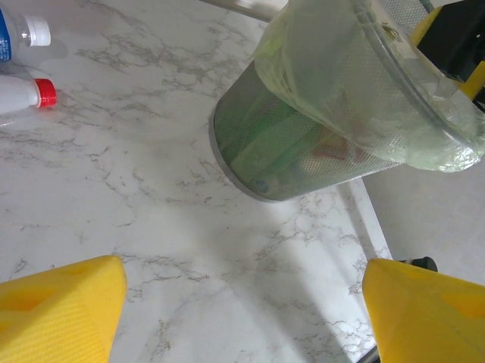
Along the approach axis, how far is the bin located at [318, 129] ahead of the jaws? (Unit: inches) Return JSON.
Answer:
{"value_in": 10.0}
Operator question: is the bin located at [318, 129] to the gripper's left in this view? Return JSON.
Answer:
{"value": false}
